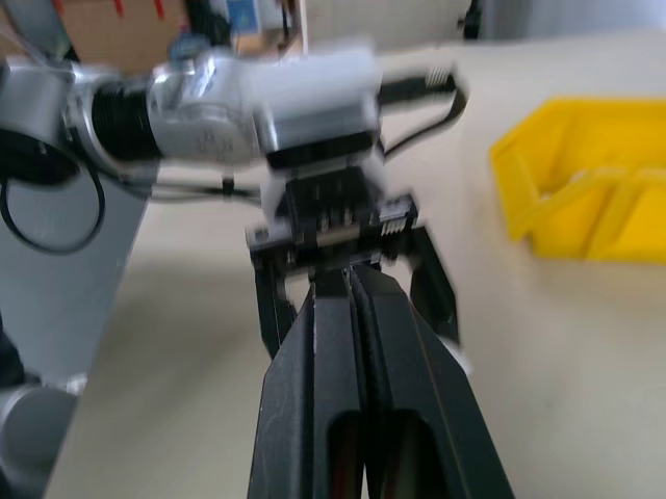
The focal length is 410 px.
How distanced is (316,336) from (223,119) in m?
0.176

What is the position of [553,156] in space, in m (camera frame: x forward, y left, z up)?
(0.362, -0.203, 0.082)

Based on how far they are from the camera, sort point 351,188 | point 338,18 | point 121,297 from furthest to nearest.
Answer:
point 338,18 → point 121,297 → point 351,188

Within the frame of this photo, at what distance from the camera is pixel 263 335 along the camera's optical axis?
0.576 feet

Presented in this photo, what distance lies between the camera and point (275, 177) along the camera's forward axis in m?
0.212

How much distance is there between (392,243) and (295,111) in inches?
2.99

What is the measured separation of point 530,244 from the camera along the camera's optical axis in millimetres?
310

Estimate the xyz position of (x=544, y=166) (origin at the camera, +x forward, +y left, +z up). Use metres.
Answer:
(0.368, -0.198, 0.074)

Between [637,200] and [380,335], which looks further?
[637,200]

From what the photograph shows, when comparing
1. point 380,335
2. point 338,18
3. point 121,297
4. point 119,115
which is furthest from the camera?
point 338,18

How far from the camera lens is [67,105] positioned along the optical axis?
25.5cm

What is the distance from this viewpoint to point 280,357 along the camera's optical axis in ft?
0.218

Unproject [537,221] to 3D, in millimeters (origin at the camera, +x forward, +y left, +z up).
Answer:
(290, -150, 19)

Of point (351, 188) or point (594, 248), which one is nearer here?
point (351, 188)

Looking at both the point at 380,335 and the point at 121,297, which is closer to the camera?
the point at 380,335

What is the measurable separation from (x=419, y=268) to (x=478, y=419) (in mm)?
134

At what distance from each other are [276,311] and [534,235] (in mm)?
219

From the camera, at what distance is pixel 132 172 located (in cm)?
27.3

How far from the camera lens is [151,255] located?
34.3 cm

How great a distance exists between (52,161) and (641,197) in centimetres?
38.2

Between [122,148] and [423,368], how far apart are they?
252mm

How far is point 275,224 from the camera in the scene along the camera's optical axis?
0.625 ft

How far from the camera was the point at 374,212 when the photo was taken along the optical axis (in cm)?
18.5
